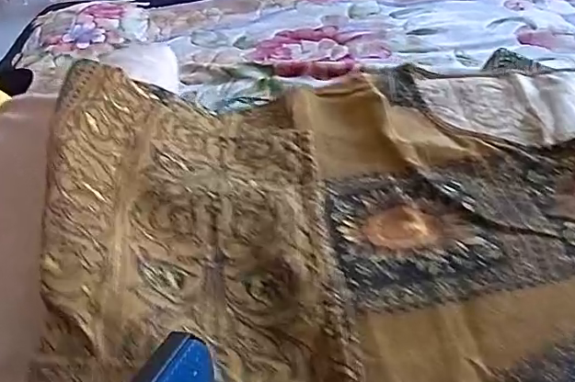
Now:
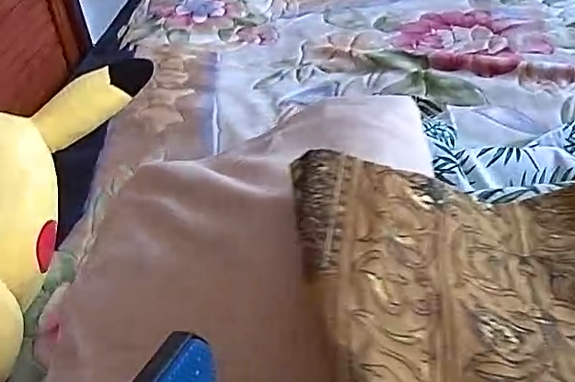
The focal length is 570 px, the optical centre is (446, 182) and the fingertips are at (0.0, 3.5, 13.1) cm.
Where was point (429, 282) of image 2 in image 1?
[133, 131]
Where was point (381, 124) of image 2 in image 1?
[140, 60]
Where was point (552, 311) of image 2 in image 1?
[229, 165]
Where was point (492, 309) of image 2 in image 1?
[177, 153]
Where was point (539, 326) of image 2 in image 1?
[211, 167]
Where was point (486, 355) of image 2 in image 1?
[155, 168]
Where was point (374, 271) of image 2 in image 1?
[92, 114]
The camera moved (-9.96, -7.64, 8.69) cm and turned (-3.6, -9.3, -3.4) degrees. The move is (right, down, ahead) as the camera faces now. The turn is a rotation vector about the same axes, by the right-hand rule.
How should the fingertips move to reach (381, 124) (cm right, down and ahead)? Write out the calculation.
In image 1: (140, 60)
Lens distortion: too large to triangulate
Depth by eye: about 22.7 cm
Right of the camera = (x - centre x) * depth / focal length = (381 - 446) * 22.7 / 570 = -2.6 cm
Down from the camera = (y - centre y) * depth / focal length = (124 - 182) * 22.7 / 570 = -2.3 cm
Offset = (right, down, depth) - fingertips = (-2.6, -2.3, 22.7) - (0.0, 3.5, 13.1) = (-2.6, -5.8, 9.6) cm
Between the fingers? no
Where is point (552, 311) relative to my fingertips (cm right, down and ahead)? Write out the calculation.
In image 1: (229, 165)
Lens distortion: too large to triangulate
Depth by eye: about 19.6 cm
Right of the camera: about 3.8 cm
Down from the camera: about 4.6 cm
Offset = (right, down, depth) - fingertips = (3.8, 4.6, 19.6) - (0.0, 3.5, 13.1) = (3.8, 1.1, 6.5) cm
Between the fingers? no
